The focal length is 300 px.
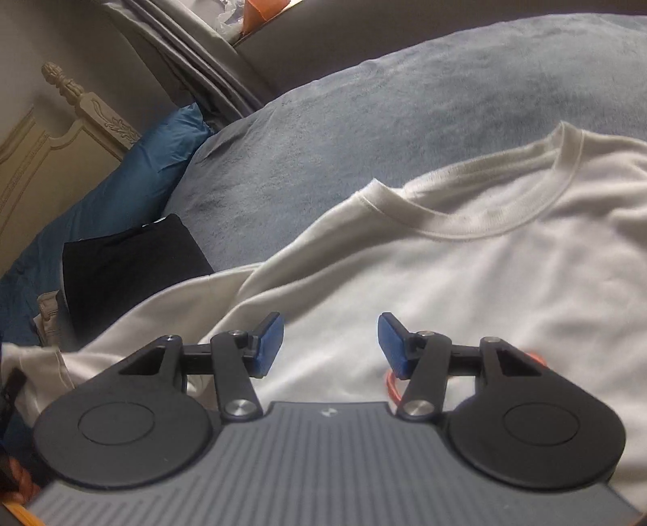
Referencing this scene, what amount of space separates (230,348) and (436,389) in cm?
5.9

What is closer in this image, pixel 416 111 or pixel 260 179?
pixel 416 111

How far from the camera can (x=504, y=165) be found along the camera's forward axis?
207 millimetres

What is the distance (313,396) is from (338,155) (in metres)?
0.265

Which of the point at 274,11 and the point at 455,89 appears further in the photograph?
the point at 274,11

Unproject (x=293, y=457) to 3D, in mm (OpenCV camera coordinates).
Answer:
(-7, 37, 46)

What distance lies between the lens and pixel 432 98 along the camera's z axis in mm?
305

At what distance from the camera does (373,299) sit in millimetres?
213

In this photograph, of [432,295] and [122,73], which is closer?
[432,295]

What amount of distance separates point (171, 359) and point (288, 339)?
16.6 cm

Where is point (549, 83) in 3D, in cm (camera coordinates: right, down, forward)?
(22.9, -17.8, 21.5)

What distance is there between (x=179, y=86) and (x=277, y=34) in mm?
543

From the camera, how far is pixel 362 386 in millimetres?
181

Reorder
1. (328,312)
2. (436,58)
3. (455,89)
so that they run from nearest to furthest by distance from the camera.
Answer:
(328,312)
(455,89)
(436,58)

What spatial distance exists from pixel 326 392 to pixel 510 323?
0.416 feet

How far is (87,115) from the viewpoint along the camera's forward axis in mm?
933

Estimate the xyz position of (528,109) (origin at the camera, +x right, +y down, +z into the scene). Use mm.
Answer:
(189, -139, 219)

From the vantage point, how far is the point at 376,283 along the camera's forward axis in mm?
219

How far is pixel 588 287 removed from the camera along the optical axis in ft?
0.423

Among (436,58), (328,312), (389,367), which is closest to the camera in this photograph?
(389,367)

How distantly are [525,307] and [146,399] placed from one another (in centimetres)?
18.3

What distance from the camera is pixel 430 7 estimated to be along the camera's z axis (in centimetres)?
79.8

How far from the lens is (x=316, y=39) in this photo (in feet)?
3.529
